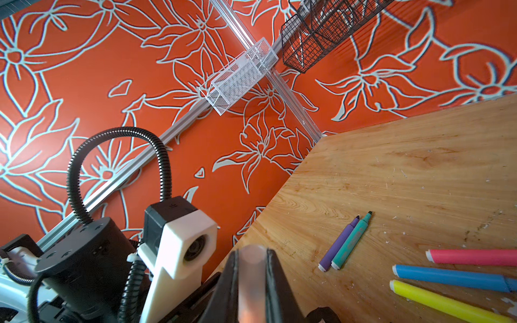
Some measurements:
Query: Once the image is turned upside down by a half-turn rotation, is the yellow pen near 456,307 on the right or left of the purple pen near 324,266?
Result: left
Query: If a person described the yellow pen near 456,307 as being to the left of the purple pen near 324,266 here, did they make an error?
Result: yes
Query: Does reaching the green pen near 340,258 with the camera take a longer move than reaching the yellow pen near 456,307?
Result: yes
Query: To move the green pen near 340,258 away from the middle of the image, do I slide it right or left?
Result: right
